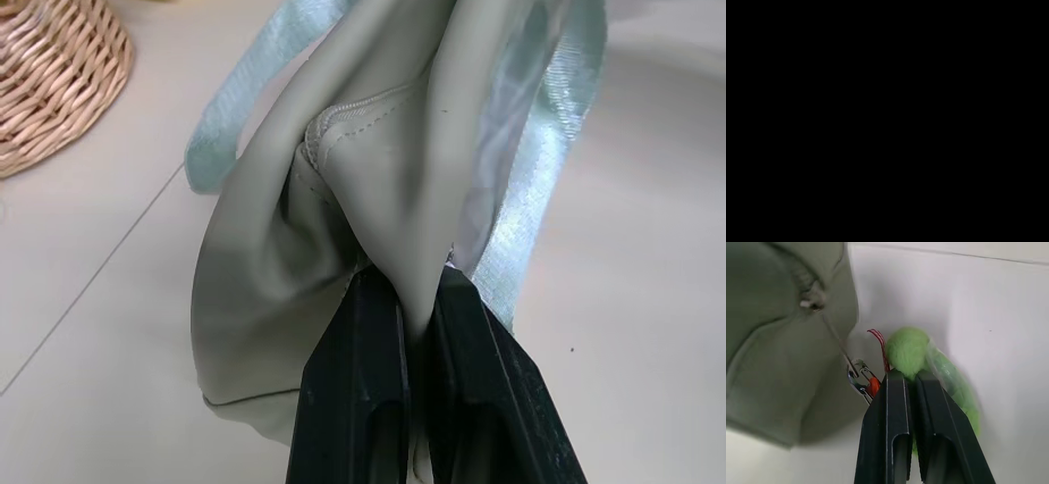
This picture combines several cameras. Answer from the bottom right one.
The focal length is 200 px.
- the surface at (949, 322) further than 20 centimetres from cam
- No.
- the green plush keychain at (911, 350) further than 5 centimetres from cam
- Yes.
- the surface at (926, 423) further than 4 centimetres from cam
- Yes.
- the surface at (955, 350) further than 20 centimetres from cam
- No.
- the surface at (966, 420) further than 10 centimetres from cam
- No.
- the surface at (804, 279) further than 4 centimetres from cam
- Yes.
